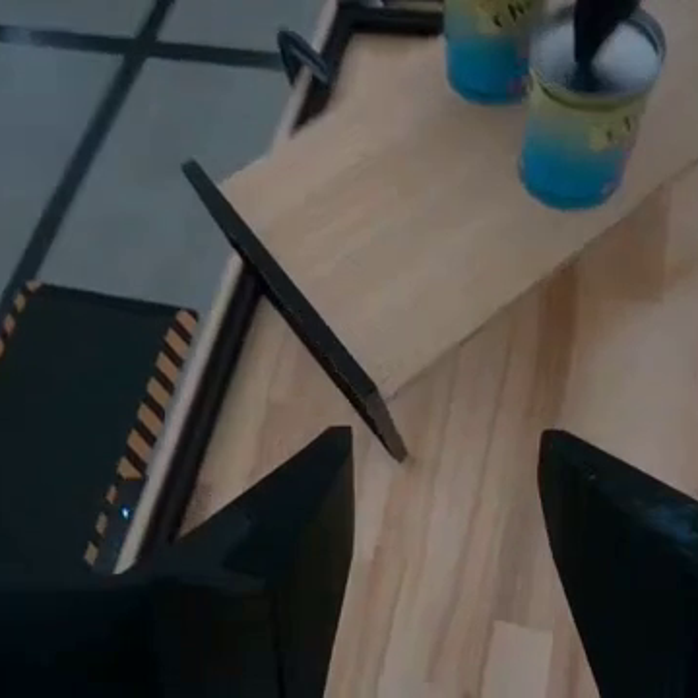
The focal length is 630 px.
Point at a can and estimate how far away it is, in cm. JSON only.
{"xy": [580, 132], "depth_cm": 32.6}
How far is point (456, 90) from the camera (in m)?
0.43
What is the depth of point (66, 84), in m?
1.82
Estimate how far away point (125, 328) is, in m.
1.48
